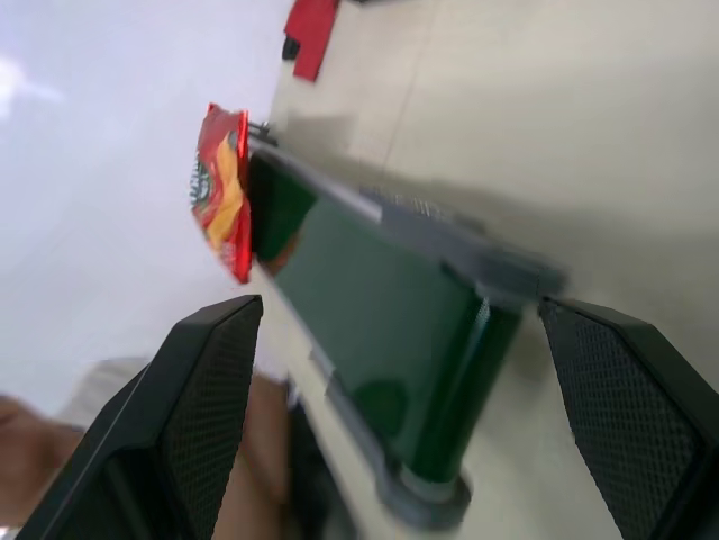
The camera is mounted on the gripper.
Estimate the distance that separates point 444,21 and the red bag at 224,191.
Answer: About 23.0 cm.
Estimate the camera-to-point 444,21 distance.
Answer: About 31.8 cm.
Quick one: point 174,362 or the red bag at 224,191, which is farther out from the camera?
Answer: The red bag at 224,191.
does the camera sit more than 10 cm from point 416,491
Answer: Yes.
